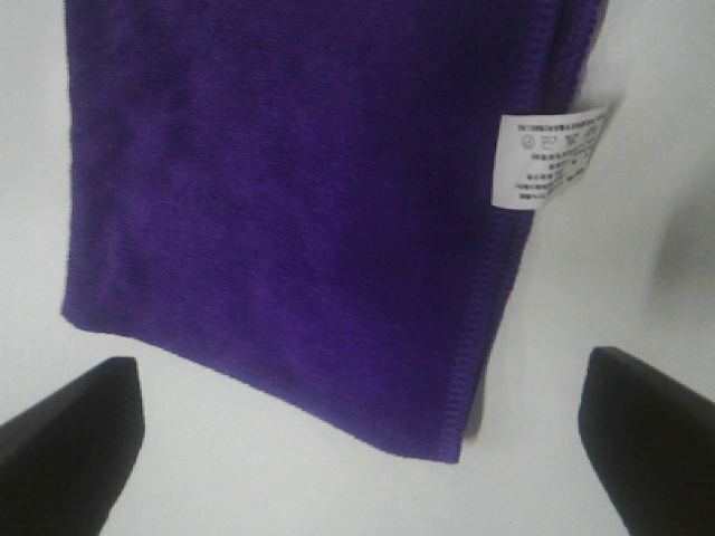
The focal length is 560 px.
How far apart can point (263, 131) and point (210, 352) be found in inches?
3.52

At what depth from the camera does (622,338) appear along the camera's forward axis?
0.169 meters

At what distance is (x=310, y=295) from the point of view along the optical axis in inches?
7.36

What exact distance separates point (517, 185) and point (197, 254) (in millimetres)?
119

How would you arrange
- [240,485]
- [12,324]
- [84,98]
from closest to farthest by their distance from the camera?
[84,98] → [240,485] → [12,324]

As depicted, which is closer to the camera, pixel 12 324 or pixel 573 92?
pixel 573 92

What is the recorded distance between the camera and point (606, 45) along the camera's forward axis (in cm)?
15.6

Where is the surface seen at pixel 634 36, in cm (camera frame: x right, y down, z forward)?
(7.5, -5.7, 15.3)

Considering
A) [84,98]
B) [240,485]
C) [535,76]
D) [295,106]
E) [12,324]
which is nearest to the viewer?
[535,76]

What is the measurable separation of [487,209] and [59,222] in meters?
0.202

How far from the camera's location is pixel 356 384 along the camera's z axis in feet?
0.615

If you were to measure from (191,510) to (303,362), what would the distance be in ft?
0.412

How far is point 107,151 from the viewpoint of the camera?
0.706 ft

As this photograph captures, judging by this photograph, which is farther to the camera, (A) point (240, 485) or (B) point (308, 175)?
(A) point (240, 485)

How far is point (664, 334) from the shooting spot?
6.47 inches

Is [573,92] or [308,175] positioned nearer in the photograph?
[573,92]

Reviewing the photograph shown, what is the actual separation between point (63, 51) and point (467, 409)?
0.708ft

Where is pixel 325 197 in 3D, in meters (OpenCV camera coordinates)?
(-0.010, -0.016, 0.177)

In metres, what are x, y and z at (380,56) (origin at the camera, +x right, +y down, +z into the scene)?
(0.006, -0.055, 0.161)

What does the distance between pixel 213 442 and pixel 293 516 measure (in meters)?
0.047

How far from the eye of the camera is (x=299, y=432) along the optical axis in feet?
0.751

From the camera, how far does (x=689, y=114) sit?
5.94 inches

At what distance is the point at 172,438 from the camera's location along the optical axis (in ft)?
0.857
